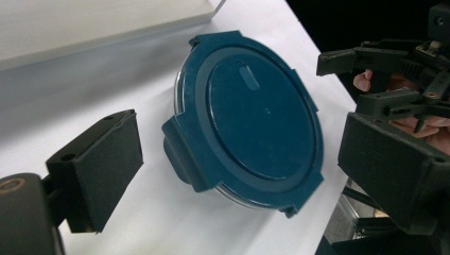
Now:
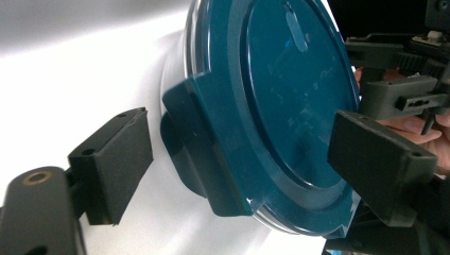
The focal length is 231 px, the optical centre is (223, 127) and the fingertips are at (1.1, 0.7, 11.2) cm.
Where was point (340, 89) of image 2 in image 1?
[291, 110]
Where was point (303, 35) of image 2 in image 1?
[255, 79]
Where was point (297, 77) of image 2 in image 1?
[250, 107]
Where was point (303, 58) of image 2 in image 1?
[255, 94]
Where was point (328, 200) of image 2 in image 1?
[283, 188]
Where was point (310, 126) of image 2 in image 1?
[261, 137]
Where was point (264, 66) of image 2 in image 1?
[222, 103]
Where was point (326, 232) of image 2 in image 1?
[278, 206]
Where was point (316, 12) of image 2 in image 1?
[268, 57]
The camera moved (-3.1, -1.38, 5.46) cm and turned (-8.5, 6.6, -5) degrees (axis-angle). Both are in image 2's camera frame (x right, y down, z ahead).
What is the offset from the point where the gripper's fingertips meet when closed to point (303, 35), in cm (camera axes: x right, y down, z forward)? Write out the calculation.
Same point in image 1: (255, 79)
Lens distortion: small
With the camera's turn undone = (255, 79) rotated by (8.5, -6.6, 5) degrees = (235, 45)
Disparity in x = 235 - 303 = -68 px
Pixels from centre = 235 - 223 = 12 px
Depth = (focal length × move right - pixels from centre × move ahead) / disparity = (231 × (-3.1) - 12 × 5.46) / (-68) = (-716.1 - 65.52) / (-68) = -781.62 / (-68) = 11.5 cm
Right of the camera = (x - centre x) × depth / focal length = (303 - 223) × 11.5 / 231 = 4.0 cm
Down from the camera = (y - centre y) × depth / focal length = (35 - 127) × 11.5 / 231 = -4.6 cm
Offset = (right, down, depth) - fingertips = (4.0, -4.6, 11.5) - (1.1, 0.7, 11.2) = (2.9, -5.3, 0.3) cm
Between the fingers? no
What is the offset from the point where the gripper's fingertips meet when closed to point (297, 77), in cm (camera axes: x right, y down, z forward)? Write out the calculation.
Same point in image 1: (250, 107)
Lens distortion: small
With the camera's turn undone = (250, 107) rotated by (8.5, -6.6, 5) degrees = (227, 73)
Disparity in x = 227 - 297 = -70 px
Pixels from centre = 227 - 223 = 4 px
Depth = (focal length × move right - pixels from centre × move ahead) / disparity = (231 × (-3.1) - 4 × 5.46) / (-70) = (-716.1 - 21.84) / (-70) = -737.94 / (-70) = 10.5 cm
Right of the camera = (x - centre x) × depth / focal length = (297 - 223) × 10.5 / 231 = 3.4 cm
Down from the camera = (y - centre y) × depth / focal length = (77 - 127) × 10.5 / 231 = -2.3 cm
Offset = (right, down, depth) - fingertips = (3.4, -2.3, 10.5) - (1.1, 0.7, 11.2) = (2.3, -3.0, -0.7) cm
Between the fingers? no
